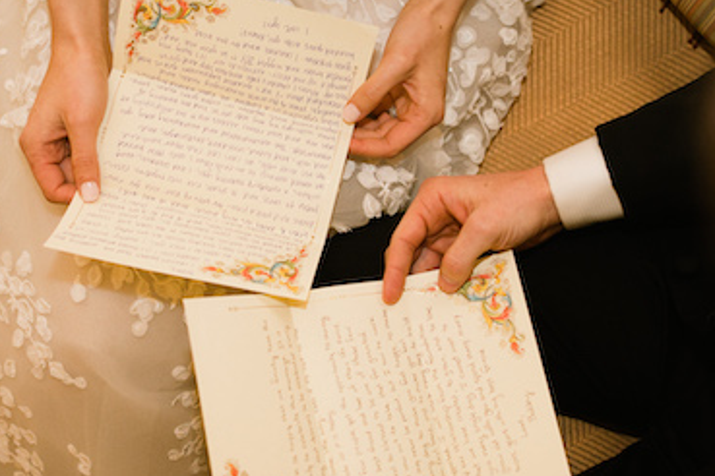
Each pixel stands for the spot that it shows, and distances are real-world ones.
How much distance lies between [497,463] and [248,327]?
31cm

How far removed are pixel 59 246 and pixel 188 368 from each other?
22 centimetres

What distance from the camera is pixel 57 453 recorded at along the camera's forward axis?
2.79ft

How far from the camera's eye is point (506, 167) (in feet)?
3.54

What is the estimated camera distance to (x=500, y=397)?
0.80 metres

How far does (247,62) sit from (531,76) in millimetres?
480

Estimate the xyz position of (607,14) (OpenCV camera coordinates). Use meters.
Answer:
(0.38, -0.34, 1.11)

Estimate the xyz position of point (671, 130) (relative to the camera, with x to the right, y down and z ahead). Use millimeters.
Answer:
(369, -126, 852)

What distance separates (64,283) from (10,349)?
0.34ft

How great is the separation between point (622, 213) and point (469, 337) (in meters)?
0.27

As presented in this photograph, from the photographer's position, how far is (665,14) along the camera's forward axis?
43.1 inches

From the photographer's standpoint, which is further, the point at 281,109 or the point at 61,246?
the point at 281,109

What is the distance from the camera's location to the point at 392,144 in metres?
0.88

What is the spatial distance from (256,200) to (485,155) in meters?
0.43

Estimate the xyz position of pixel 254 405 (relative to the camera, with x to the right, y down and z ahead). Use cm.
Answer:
(-11, 18, 75)

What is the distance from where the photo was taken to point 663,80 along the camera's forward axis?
3.49 feet

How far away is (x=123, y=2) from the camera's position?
2.72 ft

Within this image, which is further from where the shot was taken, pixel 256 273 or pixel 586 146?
pixel 586 146

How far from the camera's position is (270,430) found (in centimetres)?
75

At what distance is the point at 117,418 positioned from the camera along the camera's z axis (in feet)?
2.70
